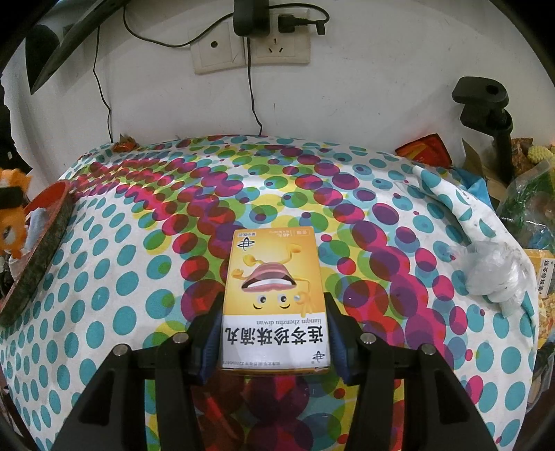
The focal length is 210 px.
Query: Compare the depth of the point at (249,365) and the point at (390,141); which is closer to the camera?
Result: Looking at the point at (249,365) and the point at (390,141), the camera sits closer to the point at (249,365).
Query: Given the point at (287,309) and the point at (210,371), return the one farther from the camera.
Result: Of the point at (287,309) and the point at (210,371), the more distant from the viewpoint is the point at (287,309).
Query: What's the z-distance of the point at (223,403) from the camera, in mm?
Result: The range from the camera to the point at (223,403) is 91mm.
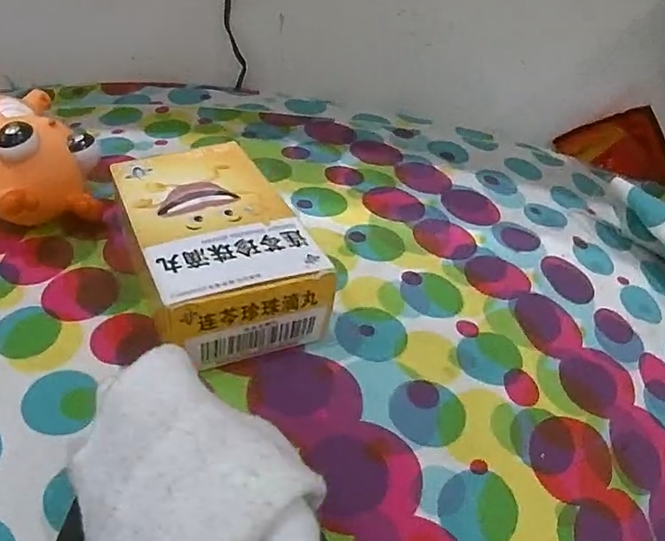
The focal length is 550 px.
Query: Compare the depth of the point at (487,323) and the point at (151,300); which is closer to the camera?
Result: Looking at the point at (487,323) and the point at (151,300), the camera sits closer to the point at (151,300).
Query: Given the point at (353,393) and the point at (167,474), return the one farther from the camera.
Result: Of the point at (353,393) and the point at (167,474), the more distant from the viewpoint is the point at (353,393).
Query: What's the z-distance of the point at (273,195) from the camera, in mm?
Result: The range from the camera to the point at (273,195) is 184mm.
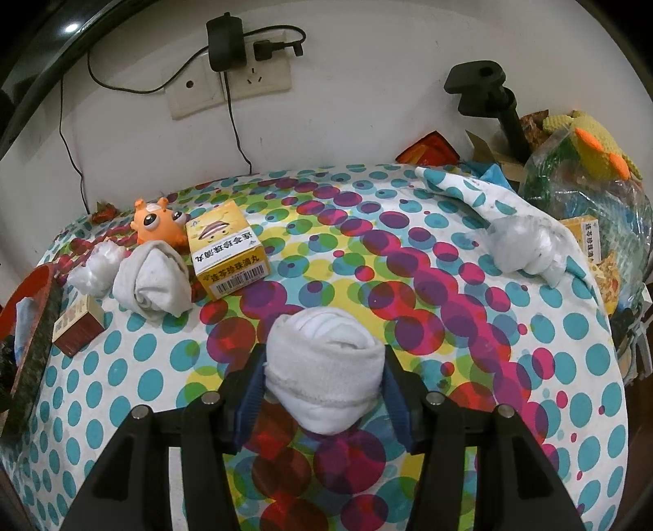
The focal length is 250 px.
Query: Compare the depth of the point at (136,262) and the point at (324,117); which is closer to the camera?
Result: Looking at the point at (136,262) and the point at (324,117), the camera sits closer to the point at (136,262).
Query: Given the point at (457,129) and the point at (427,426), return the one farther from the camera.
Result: Of the point at (457,129) and the point at (427,426), the more distant from the viewpoint is the point at (457,129).
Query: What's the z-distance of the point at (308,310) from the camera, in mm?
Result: The range from the camera to the point at (308,310) is 108mm.
